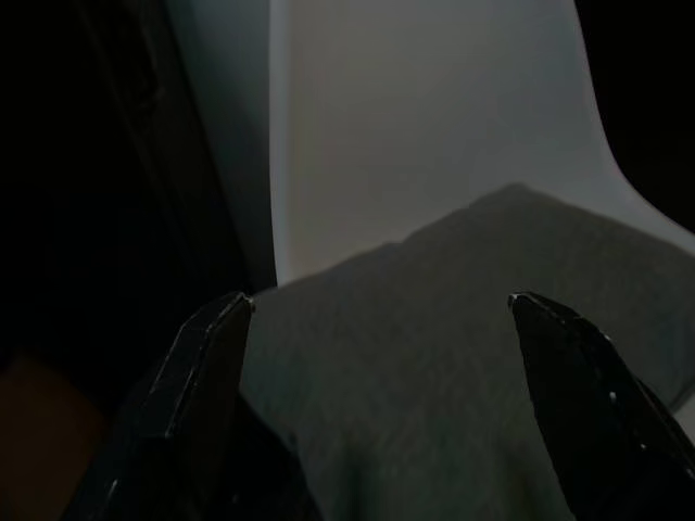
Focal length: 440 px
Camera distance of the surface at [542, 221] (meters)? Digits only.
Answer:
0.397
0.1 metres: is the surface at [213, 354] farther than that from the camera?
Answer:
Nope.
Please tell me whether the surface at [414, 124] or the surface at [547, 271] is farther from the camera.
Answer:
surface at [414, 124]
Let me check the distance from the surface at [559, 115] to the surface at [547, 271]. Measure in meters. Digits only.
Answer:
0.242
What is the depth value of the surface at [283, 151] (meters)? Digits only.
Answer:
0.395
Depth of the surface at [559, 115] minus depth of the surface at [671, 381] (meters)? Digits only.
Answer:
0.201
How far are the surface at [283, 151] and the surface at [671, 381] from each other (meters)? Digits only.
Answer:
0.340
